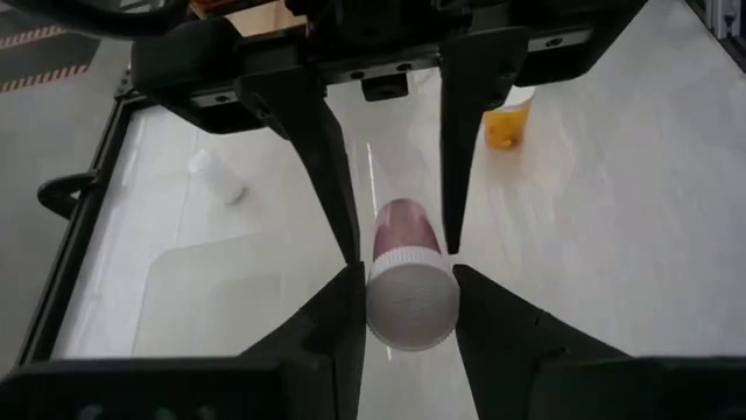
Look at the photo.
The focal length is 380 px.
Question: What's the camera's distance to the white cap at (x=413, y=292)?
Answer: 3.5 in from the camera.

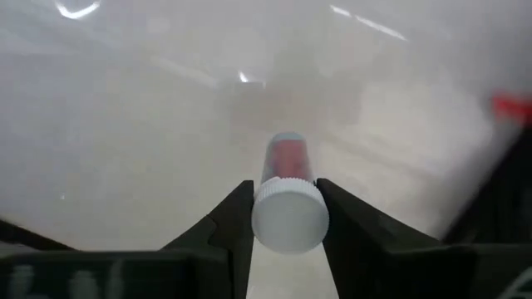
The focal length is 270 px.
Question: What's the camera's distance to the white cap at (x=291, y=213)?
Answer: 3.4 in from the camera.

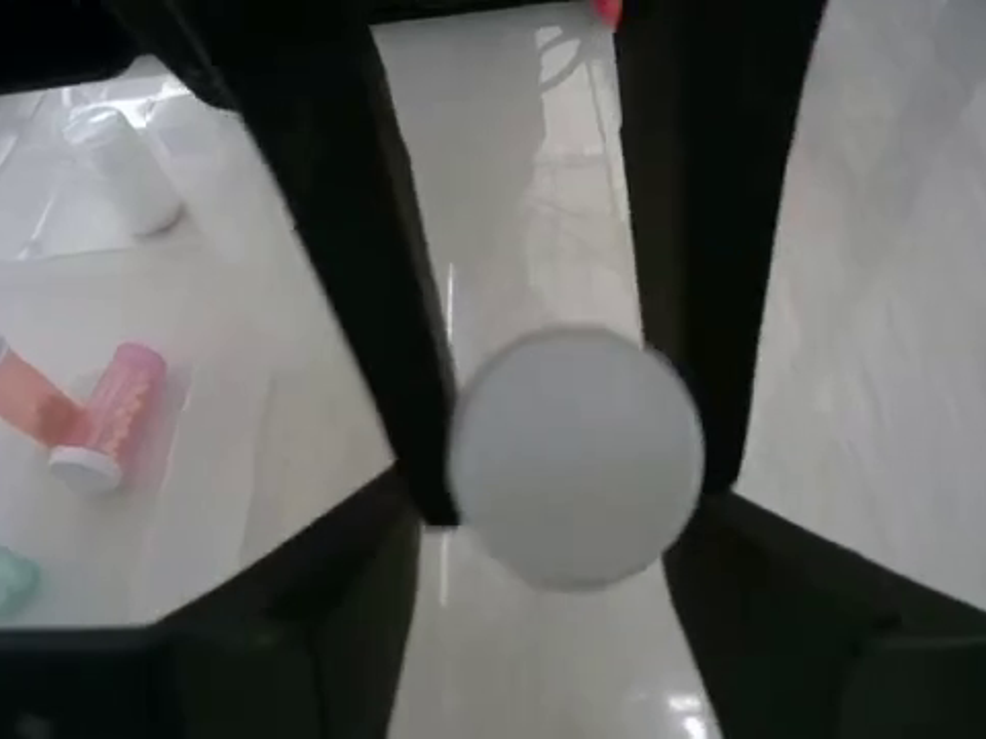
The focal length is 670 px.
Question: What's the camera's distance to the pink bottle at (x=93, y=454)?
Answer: 10.4 in from the camera.

